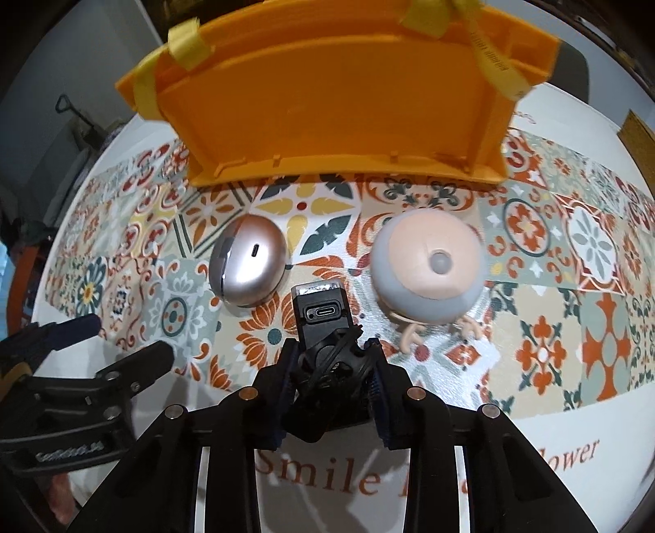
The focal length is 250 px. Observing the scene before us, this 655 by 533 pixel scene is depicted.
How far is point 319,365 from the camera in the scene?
3.74 inches

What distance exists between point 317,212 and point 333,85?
0.094m

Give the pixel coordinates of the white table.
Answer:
(584,484)

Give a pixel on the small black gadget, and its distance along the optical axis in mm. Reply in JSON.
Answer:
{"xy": [324, 328], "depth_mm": 112}

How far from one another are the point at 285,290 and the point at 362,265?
5.3 centimetres

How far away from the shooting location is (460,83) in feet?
0.316

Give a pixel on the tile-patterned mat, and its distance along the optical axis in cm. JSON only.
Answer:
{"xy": [545, 287], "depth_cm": 13.6}

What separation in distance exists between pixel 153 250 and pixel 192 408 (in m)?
0.155

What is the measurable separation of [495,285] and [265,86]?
196 mm

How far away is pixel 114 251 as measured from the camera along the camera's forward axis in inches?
8.58

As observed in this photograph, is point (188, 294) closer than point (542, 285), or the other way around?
point (542, 285)

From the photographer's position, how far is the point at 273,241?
15.3 centimetres

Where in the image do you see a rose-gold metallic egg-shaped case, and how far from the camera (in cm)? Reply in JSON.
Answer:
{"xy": [248, 263], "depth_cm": 14.5}

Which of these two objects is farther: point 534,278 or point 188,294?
point 188,294

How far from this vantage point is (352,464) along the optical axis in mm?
121

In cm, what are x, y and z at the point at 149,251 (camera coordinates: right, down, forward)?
(-18.0, -3.0, 20.2)

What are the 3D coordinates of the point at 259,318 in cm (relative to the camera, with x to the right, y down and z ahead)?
(-4.7, 2.4, 16.1)

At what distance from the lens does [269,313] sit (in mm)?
162

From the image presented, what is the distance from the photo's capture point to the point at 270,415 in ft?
0.227

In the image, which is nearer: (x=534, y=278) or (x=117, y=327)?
(x=534, y=278)

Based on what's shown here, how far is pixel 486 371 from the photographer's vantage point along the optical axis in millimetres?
127

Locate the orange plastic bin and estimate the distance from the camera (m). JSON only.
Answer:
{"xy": [336, 107], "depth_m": 0.135}
